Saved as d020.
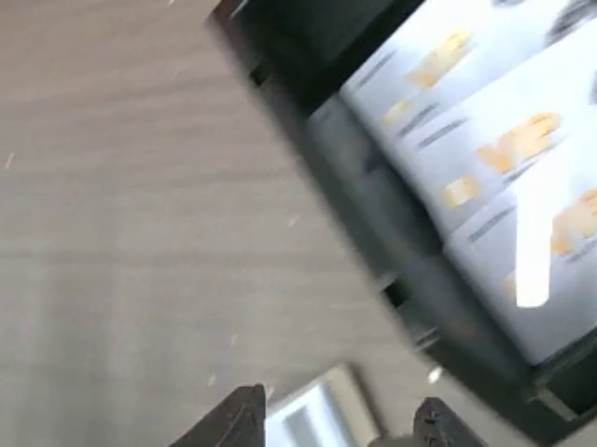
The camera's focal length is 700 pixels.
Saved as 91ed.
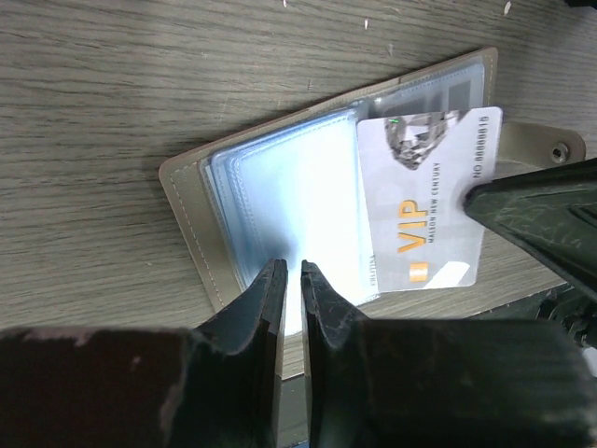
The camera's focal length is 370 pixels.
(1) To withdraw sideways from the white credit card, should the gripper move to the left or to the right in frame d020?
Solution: left
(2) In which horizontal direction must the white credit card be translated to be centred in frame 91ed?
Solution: left
